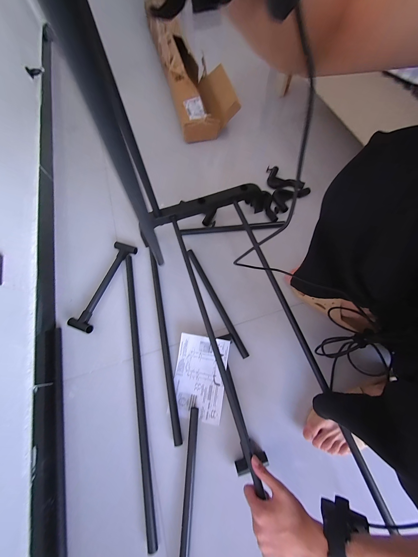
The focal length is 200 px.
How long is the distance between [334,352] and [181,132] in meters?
1.02

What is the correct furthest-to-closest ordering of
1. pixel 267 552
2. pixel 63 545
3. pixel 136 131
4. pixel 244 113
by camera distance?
pixel 244 113 > pixel 136 131 > pixel 63 545 > pixel 267 552

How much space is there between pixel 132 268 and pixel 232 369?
455mm

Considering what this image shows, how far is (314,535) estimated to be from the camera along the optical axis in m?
0.33

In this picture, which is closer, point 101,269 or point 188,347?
point 188,347

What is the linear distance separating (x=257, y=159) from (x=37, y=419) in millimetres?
1214

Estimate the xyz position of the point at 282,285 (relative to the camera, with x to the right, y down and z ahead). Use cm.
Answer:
(22.9, 2.3, 62.8)

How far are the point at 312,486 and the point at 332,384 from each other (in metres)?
0.24

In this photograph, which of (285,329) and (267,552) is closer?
(267,552)

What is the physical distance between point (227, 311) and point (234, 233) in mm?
284

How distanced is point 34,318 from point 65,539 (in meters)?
0.52

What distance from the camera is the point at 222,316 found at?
1.971 feet

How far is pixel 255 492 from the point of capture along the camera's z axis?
0.38m

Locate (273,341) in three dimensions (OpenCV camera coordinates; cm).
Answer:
(19.1, 18.8, 59.6)

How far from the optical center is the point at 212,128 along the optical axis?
859 mm

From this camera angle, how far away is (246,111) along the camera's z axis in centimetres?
89.1

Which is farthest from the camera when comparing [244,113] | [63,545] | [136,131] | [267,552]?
[244,113]

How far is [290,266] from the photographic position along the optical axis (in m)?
0.78

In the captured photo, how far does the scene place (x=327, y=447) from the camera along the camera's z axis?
463mm

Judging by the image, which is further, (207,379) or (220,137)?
(220,137)

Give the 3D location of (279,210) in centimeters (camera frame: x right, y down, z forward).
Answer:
(25.6, -24.5, 72.9)

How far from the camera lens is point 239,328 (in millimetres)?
591

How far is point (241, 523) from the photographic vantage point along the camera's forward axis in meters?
0.70
